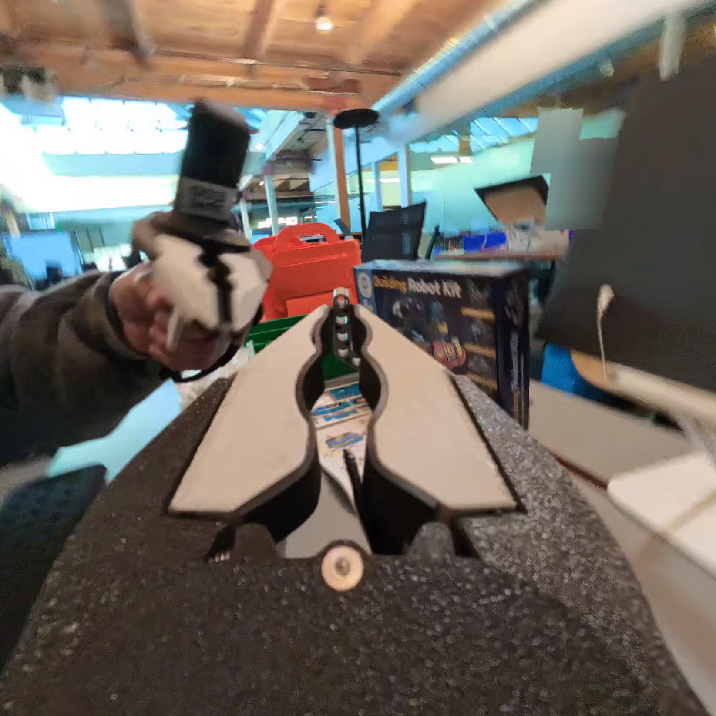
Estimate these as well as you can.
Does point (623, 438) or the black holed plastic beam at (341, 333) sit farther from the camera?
point (623, 438)

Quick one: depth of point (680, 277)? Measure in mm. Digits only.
301

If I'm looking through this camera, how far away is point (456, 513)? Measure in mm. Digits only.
65

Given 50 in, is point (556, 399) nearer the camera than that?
yes

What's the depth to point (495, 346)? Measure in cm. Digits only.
42.1

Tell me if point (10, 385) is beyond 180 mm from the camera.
yes

